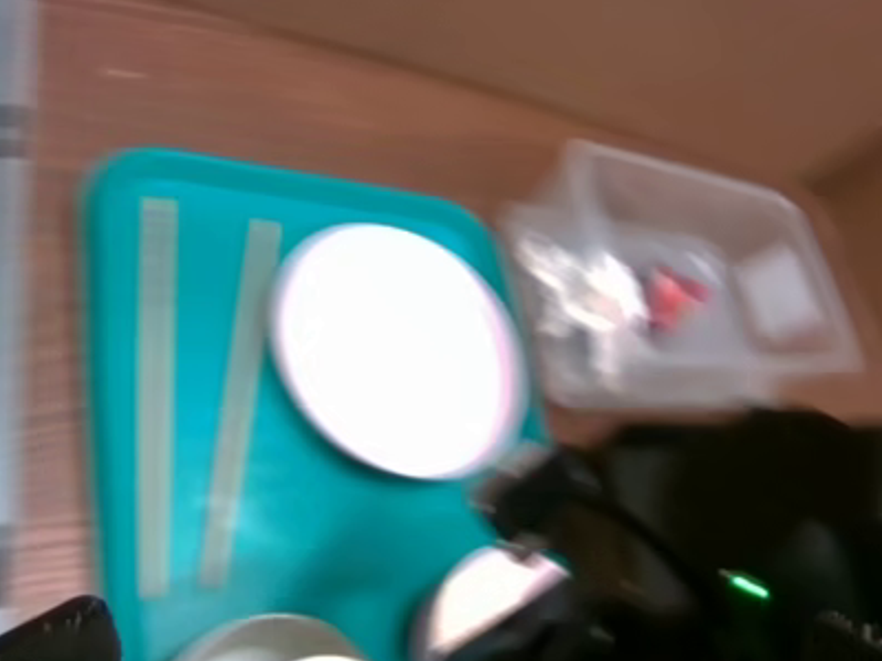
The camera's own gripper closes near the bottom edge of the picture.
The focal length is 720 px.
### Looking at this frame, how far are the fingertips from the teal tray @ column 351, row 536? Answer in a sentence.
The distance separating the teal tray from the fingertips is 0.352 meters.

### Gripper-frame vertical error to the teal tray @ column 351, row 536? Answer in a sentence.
The TCP, moving up or down in the gripper's frame to center on the teal tray @ column 351, row 536, needs to go 0.204 meters down.

